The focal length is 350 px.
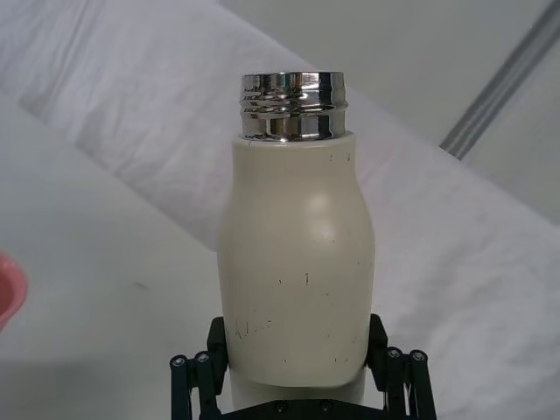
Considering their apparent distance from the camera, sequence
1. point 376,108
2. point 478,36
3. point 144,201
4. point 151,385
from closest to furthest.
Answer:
point 151,385 < point 376,108 < point 144,201 < point 478,36

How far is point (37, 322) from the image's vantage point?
268mm

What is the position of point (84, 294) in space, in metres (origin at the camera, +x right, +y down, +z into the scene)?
(-0.184, 0.073, 0.317)

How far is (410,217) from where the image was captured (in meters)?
0.510

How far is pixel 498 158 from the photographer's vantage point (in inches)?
26.74

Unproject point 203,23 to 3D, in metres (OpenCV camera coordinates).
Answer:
(-0.124, -0.300, 0.534)

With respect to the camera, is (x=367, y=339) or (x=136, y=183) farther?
(x=136, y=183)

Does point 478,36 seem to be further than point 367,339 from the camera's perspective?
Yes

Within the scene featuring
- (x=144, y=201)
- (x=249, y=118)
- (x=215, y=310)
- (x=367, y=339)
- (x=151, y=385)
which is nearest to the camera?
(x=249, y=118)

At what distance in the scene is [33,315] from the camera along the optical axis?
0.272 m

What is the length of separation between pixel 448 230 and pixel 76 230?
1.608 ft

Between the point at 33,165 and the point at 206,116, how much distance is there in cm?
24.9

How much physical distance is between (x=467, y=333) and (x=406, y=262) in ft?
0.470

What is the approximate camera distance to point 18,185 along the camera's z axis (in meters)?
0.402

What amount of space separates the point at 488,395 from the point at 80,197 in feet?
2.169

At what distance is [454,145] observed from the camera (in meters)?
0.692

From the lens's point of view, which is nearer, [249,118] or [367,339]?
[249,118]

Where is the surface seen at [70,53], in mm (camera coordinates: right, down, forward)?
(-371, -282, 595)

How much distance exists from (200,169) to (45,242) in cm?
27.1

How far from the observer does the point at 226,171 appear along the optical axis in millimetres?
563

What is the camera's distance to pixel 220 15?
0.530m

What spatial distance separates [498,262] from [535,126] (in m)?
0.340

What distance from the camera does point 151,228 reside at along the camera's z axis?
0.483m
